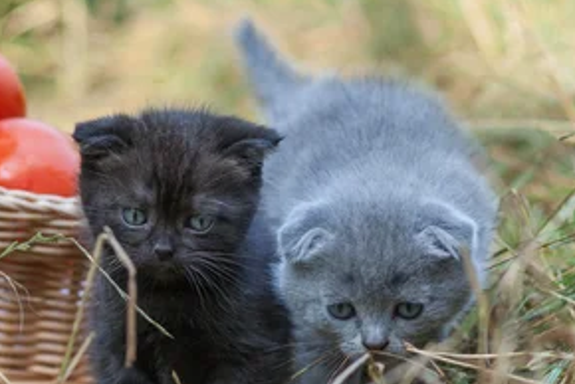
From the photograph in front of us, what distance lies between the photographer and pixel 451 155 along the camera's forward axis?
11.3 ft

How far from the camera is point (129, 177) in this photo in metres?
2.68

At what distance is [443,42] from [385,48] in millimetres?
392

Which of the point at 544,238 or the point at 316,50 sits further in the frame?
the point at 316,50

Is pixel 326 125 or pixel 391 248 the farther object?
pixel 326 125

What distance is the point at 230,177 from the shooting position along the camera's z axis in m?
2.73

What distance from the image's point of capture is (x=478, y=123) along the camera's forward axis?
4.50 meters

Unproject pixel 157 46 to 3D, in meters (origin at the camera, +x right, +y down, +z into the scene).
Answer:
(-0.76, -0.85, 6.69)

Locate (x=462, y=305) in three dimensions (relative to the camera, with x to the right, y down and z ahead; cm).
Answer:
(44, 29, 292)

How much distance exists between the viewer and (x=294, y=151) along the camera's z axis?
3608mm

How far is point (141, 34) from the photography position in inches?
266

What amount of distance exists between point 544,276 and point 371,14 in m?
3.49

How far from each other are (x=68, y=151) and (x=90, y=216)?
524mm

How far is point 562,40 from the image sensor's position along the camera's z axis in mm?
4829

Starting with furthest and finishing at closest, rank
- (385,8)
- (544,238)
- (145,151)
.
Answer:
(385,8), (544,238), (145,151)

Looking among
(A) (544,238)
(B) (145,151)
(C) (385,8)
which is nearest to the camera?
(B) (145,151)

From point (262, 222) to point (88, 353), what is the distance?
61 centimetres

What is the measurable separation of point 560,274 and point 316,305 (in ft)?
2.06

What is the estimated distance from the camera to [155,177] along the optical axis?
8.74 feet

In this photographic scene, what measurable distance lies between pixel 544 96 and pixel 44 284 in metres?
2.26

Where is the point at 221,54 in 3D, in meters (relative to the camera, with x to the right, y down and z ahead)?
(-0.37, -0.77, 6.40)

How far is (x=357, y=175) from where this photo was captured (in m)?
3.17

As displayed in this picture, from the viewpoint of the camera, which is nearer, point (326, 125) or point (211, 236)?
point (211, 236)
